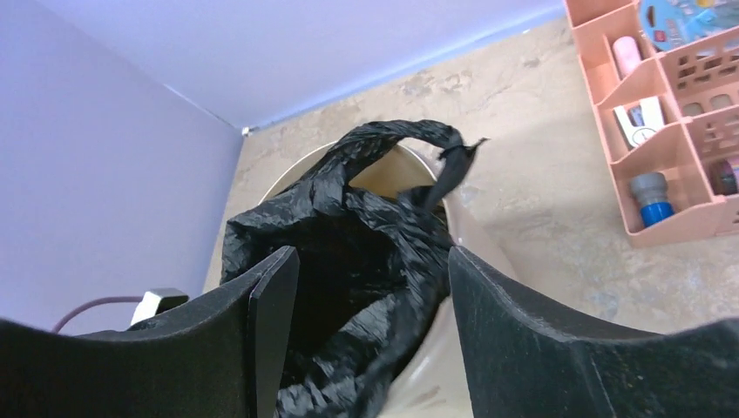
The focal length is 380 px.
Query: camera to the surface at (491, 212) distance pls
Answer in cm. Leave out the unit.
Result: 50.3
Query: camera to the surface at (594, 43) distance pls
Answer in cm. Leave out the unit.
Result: 44.8
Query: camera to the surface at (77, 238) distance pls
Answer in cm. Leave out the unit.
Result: 67.3
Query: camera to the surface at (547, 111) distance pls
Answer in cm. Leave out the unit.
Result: 51.0
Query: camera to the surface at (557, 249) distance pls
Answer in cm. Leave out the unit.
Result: 43.9
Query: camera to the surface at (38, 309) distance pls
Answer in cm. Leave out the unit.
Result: 61.8
